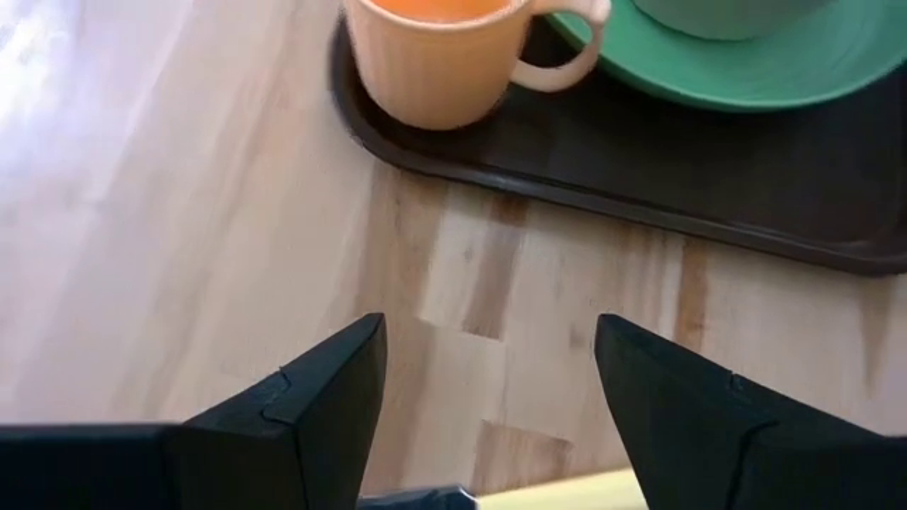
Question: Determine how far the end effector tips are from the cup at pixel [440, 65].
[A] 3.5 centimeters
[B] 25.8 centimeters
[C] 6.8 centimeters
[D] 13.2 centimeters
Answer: [D]

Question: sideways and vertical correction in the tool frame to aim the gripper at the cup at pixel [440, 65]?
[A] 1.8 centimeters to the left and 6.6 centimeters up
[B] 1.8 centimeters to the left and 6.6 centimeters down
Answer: [A]

